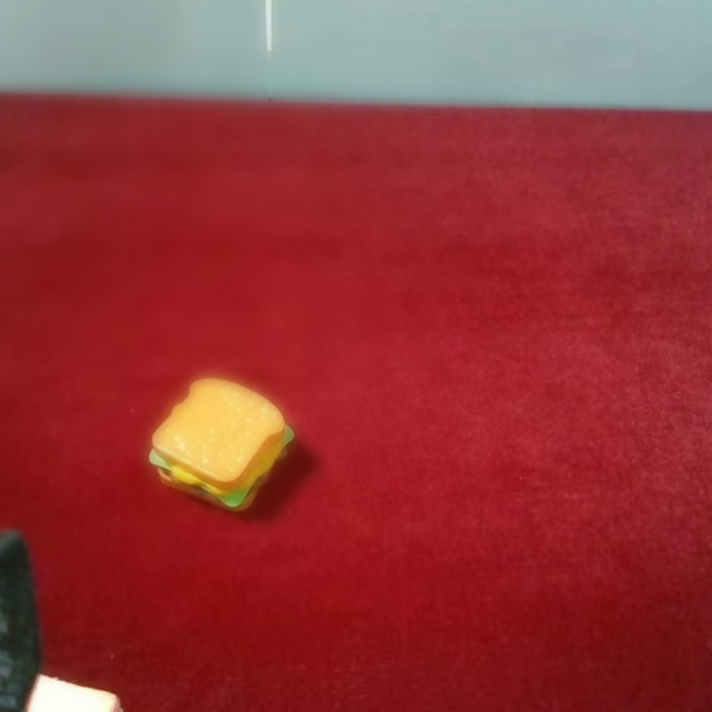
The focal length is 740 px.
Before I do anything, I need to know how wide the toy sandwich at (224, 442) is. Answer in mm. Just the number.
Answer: 63
